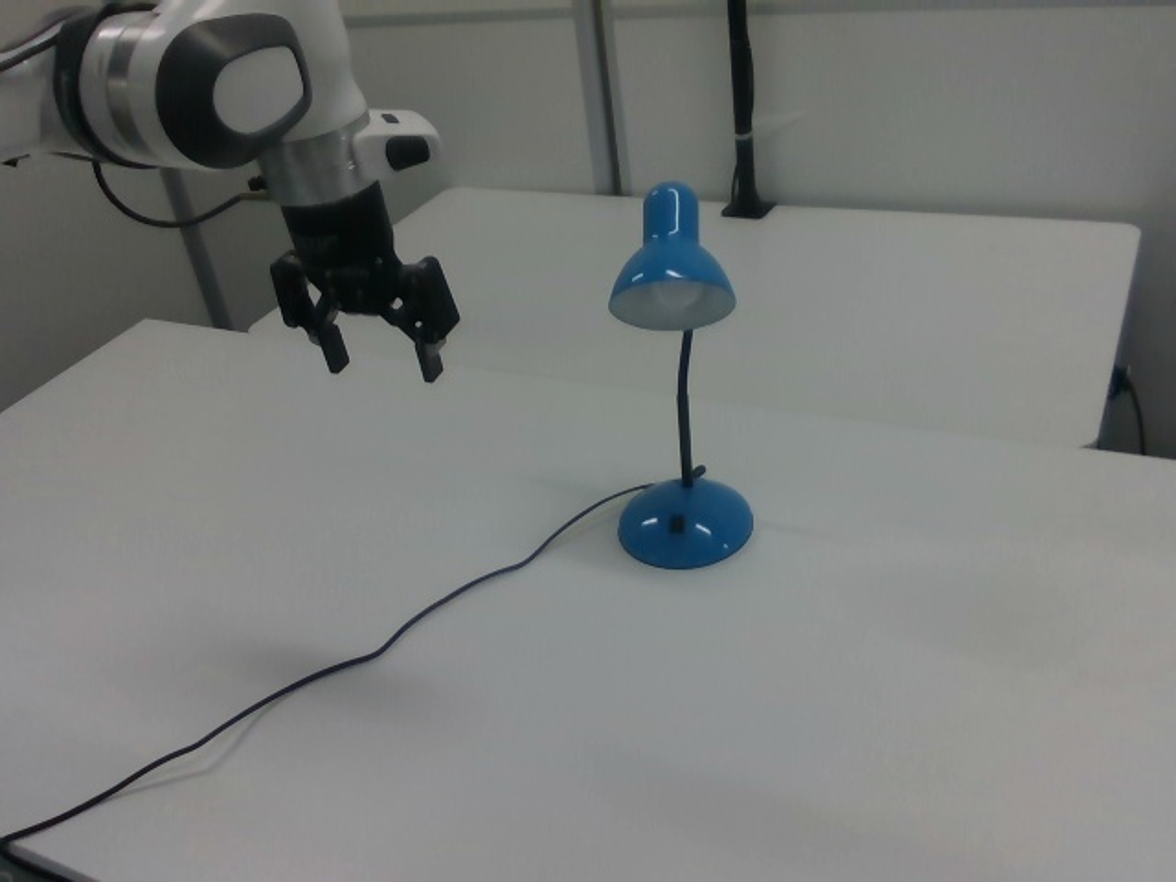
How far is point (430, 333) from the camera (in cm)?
86.4
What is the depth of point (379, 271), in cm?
84.6
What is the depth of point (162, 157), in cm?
69.7
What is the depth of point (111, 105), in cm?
68.3
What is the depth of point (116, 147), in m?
0.711
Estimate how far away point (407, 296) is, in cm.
88.2
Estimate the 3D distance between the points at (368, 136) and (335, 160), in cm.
3.0
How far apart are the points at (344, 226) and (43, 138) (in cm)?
20.1
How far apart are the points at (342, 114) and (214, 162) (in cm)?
11.1
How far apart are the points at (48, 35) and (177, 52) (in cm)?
11.8
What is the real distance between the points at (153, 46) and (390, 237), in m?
0.230
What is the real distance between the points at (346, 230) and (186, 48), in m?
0.182
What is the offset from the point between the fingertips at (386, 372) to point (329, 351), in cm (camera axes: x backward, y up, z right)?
0.2, 1.7, -4.7
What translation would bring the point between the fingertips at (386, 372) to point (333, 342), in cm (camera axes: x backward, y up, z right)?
-0.1, 2.5, -4.5
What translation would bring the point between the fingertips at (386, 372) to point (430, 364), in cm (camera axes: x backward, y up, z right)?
3.3, 0.4, 4.1
